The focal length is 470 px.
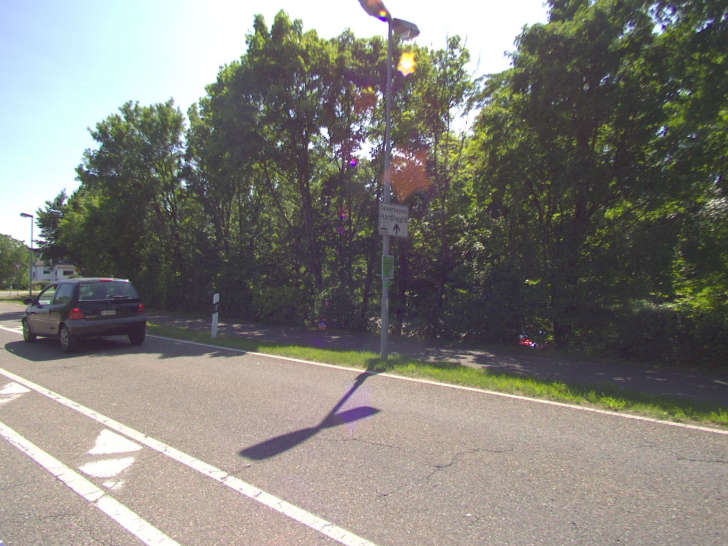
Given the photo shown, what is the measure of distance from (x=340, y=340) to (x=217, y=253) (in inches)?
505

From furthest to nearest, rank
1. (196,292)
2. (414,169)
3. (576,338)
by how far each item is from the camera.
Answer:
(196,292), (414,169), (576,338)

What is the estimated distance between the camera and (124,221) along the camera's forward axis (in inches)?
909

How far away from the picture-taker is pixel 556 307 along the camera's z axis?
11.9 metres

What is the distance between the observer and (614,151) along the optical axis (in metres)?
11.6

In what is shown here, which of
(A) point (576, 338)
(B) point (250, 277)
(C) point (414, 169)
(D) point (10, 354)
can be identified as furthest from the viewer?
(B) point (250, 277)

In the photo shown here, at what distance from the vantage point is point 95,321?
781cm

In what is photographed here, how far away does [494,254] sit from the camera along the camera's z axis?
1378cm

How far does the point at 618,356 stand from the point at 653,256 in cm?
228

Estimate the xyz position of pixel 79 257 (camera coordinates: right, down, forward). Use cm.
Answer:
(-2487, -130, 3931)

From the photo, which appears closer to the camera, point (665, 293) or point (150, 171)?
point (665, 293)

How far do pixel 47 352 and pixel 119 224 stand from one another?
1510cm

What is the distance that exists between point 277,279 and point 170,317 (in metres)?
10.7

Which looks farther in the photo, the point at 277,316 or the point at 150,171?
the point at 150,171

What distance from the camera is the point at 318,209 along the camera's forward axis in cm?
2138

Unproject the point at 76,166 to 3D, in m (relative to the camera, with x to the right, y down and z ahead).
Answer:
(-13.86, -4.98, 21.62)

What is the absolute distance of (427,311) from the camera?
557 inches

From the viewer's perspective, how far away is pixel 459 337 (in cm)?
1386

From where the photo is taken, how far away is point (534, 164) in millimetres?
10469

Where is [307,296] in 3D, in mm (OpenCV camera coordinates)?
(-2204, 891, 17987)

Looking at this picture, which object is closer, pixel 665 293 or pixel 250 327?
pixel 665 293

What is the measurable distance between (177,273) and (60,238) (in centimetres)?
1950

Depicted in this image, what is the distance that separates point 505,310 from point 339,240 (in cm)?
718
